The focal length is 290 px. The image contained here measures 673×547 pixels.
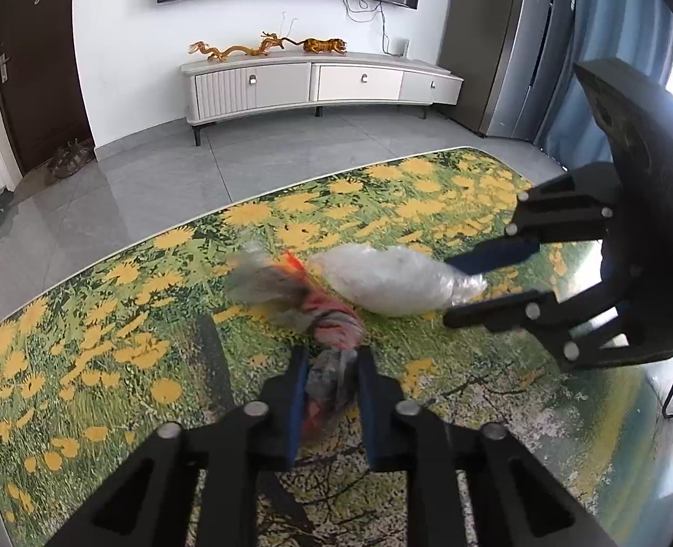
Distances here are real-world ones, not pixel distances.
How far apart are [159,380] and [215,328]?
0.134 feet

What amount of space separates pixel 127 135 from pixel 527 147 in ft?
9.578

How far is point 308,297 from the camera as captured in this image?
5.41 inches

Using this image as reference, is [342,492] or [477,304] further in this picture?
[477,304]

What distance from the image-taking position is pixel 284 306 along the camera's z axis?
139 mm

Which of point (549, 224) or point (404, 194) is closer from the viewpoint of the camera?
point (549, 224)

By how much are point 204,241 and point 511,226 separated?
19.0cm

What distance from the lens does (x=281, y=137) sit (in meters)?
1.312

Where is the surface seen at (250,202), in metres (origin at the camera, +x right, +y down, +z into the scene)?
(-0.064, -0.054, 0.206)

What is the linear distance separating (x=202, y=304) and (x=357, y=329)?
0.085 metres

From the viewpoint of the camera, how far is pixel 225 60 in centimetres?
103.1

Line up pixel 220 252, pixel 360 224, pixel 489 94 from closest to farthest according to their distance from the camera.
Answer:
1. pixel 220 252
2. pixel 360 224
3. pixel 489 94

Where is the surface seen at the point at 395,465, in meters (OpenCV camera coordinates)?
(0.016, 0.052, 0.064)

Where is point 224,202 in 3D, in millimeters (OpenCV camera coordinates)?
(-389, -249, 930)

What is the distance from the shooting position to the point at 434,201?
229mm

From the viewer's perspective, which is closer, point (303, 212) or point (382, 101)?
point (303, 212)

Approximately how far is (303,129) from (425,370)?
151.6cm

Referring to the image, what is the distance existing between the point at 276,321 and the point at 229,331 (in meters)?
0.025

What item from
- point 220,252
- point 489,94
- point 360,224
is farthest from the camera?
point 489,94

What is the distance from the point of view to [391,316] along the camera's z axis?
0.151m

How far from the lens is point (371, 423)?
76 mm

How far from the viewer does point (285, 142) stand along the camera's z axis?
1.280m

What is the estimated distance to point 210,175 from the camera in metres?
1.042
